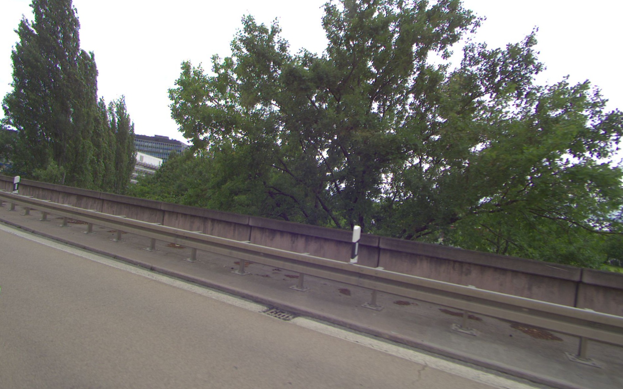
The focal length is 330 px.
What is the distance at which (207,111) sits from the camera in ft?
31.2

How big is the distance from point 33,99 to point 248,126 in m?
20.9

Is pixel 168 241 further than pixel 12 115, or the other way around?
pixel 12 115

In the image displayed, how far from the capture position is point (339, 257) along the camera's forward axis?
21.5 feet

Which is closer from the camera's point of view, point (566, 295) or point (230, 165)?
point (566, 295)

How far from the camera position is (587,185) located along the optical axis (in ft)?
17.2

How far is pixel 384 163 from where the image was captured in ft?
23.4

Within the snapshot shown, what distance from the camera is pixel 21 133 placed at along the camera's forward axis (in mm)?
23606

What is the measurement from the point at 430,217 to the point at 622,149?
396cm

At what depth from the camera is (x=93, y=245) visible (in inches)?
297

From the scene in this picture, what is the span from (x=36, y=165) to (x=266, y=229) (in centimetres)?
2354

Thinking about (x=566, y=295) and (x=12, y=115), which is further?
(x=12, y=115)

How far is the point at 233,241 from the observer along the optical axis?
262 inches

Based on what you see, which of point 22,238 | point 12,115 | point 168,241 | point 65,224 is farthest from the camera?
point 12,115

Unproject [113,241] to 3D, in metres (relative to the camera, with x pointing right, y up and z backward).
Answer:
(-4.88, -1.12, -8.11)

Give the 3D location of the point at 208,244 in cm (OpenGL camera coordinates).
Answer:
(-201, -94, -642)

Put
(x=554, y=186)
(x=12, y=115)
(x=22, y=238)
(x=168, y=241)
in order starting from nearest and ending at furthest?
(x=554, y=186) → (x=168, y=241) → (x=22, y=238) → (x=12, y=115)

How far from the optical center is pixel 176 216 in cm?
873

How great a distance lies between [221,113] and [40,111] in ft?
65.9

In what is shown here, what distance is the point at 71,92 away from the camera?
2401cm

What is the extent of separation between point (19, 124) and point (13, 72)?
4.01 metres

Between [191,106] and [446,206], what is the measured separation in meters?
8.37

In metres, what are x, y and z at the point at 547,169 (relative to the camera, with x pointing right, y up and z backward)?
(4.50, 0.46, -6.35)
